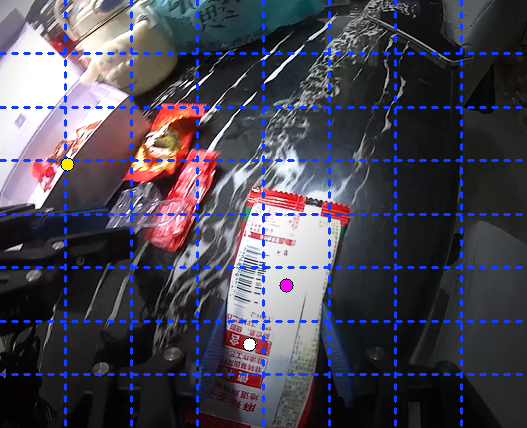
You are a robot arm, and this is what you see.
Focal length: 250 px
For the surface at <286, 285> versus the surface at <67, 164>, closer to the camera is the surface at <286, 285>.
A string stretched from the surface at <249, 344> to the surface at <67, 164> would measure 19.0 cm.
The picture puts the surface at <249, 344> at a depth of 10.6 cm.
